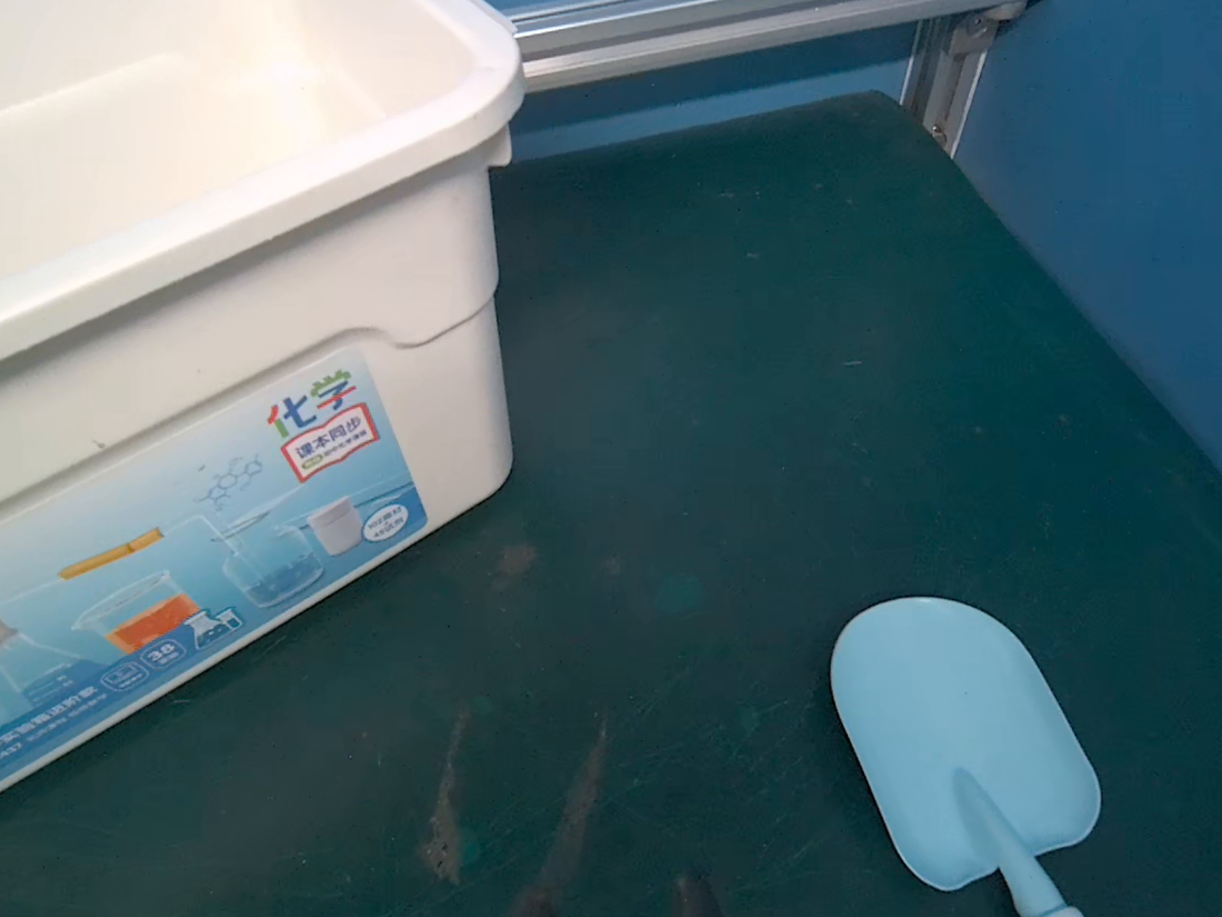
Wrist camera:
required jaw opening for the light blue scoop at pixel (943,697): 7 cm.
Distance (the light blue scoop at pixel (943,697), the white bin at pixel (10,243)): 42 cm.
